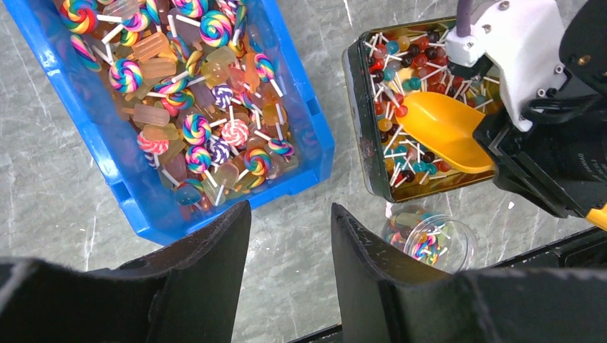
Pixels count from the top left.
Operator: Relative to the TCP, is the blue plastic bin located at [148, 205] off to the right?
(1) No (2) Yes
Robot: (1)
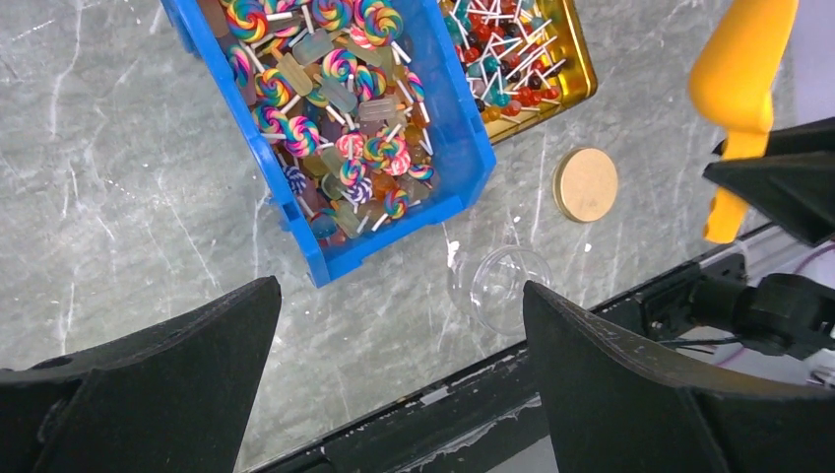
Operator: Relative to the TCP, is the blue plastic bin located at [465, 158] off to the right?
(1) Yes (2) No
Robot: (1)
